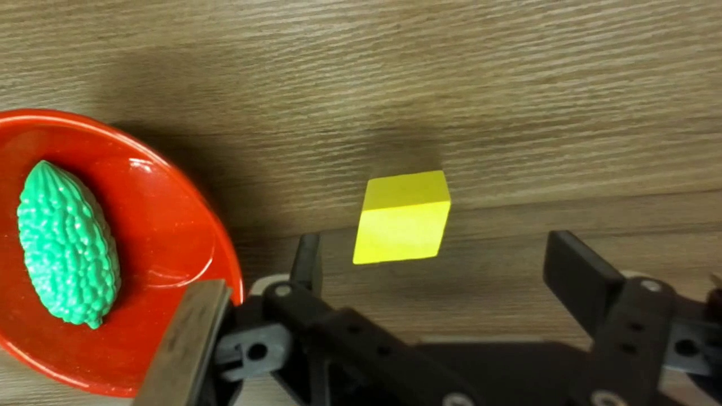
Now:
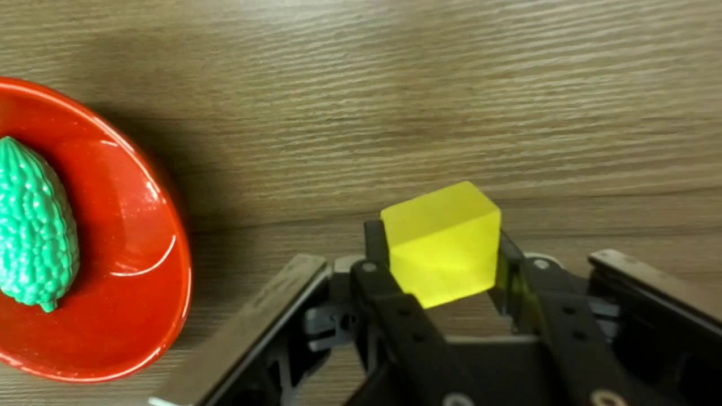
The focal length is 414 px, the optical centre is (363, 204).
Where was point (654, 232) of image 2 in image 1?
[695, 229]
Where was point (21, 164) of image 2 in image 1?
[60, 188]
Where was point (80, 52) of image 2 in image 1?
[109, 71]
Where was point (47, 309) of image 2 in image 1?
[94, 326]
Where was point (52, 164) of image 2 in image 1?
[88, 184]
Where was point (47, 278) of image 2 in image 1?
[94, 298]
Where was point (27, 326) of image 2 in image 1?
[76, 344]
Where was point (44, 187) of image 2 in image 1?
[84, 209]
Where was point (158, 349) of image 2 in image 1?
hidden
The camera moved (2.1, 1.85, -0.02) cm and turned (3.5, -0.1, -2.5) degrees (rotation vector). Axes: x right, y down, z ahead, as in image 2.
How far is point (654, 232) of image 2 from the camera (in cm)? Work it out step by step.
In image 1: (695, 229)
Lens distortion: small
Corrected for the turn = (695, 229) rotated by (-3.5, 0.1, 2.5) degrees = (696, 269)
Disparity in x = 696 - 654 = 42 px
Pixels from centre = 696 - 363 = 333 px
Depth = (focal length * move right - pixels from centre * move ahead) / disparity = (414 * 2.1 - 333 * (-0.02)) / 42 = (869.4 - (-6.66)) / 42 = 876.06 / 42 = 20.9 cm
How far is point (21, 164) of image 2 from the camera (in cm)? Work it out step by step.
In image 1: (60, 188)
Lens distortion: small
Corrected for the turn = (60, 188) rotated by (-3.5, 0.1, 2.5) degrees = (62, 200)
Disparity in x = 62 - 21 = 41 px
Pixels from centre = 62 - 363 = -301 px
Depth = (focal length * move right - pixels from centre * move ahead) / disparity = (414 * 2.1 - (-301) * (-0.02)) / 41 = (869.4 - 6.02) / 41 = 863.38 / 41 = 21.1 cm
